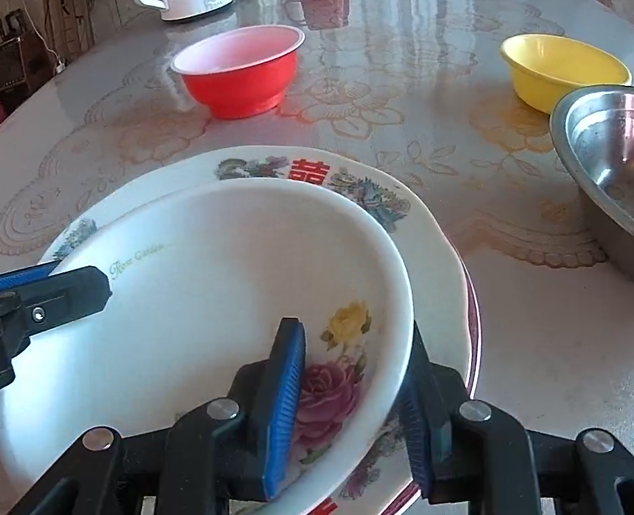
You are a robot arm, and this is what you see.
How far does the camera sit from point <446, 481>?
About 0.067 meters.
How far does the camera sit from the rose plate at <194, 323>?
About 0.162 meters.
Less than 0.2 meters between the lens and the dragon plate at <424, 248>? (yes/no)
Yes.
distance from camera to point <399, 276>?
About 0.122 meters.
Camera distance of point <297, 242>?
About 0.162 meters.
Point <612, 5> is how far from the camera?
About 1.101 meters.
